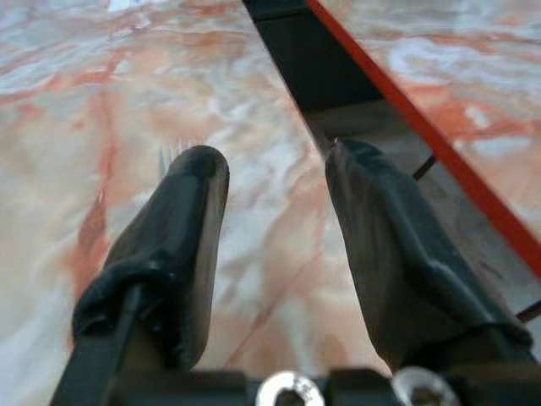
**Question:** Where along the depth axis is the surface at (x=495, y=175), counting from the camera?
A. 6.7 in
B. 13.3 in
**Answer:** A

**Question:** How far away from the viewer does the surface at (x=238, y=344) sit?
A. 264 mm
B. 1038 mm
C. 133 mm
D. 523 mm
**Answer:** C

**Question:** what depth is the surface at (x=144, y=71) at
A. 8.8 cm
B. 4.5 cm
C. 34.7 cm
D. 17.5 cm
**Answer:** C

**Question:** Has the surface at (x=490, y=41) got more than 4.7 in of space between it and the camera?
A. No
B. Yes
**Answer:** B

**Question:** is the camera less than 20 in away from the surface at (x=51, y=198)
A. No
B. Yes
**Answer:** B

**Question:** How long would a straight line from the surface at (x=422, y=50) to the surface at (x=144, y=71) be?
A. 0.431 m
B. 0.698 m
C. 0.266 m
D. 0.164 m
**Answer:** C

